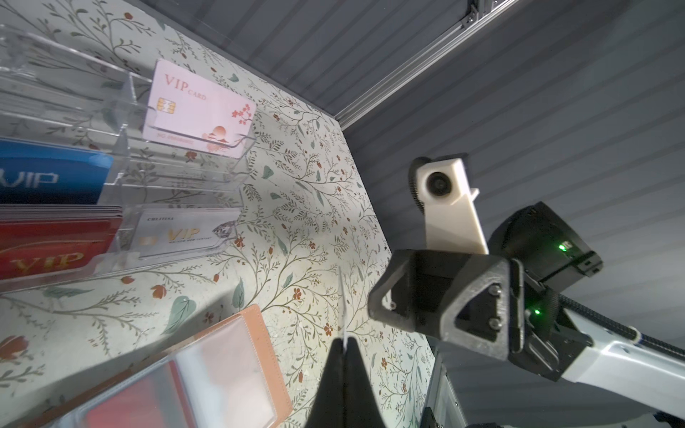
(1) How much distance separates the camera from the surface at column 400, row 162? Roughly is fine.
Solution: It's about 73 cm away.
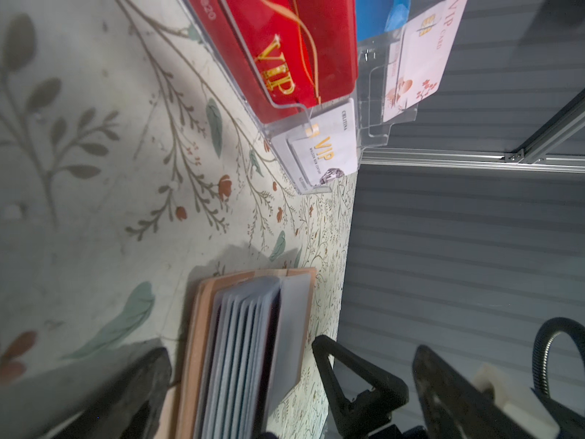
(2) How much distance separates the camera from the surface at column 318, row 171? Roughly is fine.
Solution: It's about 21 cm away.
